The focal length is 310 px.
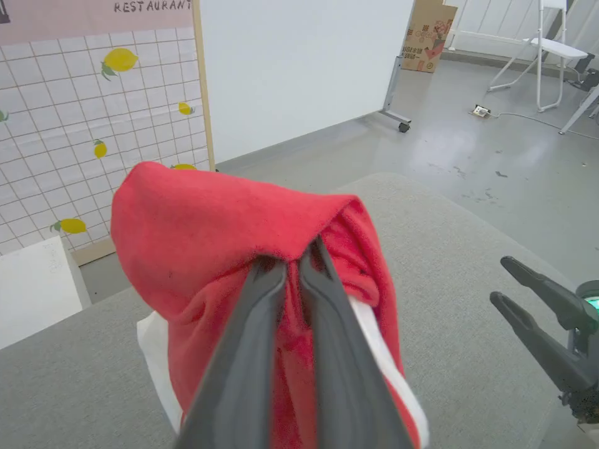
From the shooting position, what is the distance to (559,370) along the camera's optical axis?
0.729 feet

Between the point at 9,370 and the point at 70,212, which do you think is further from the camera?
the point at 70,212

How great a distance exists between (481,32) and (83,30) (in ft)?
12.35

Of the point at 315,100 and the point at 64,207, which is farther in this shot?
the point at 315,100

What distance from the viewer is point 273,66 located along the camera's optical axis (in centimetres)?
106.8

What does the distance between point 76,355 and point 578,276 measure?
1.58 m

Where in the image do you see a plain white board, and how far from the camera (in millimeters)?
[307, 62], 1164 millimeters

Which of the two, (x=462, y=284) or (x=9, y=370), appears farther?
(x=462, y=284)

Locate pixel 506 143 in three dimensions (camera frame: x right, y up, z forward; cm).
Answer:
(127.9, 50.5, 190.4)

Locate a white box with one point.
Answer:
(20, 292)

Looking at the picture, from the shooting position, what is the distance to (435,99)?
7.484ft

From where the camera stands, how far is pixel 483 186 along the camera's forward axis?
1542 mm

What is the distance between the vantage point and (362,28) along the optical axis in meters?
1.25

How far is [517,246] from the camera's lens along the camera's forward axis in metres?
0.67

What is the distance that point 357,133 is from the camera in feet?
5.73

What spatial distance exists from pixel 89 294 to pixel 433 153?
5.590 feet

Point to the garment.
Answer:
[194,225]

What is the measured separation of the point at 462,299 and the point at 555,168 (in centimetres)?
178.4

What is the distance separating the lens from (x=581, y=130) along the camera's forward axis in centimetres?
220.0

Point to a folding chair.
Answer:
[553, 49]

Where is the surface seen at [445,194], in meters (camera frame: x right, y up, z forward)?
(0.675, 0.143, 1.439)
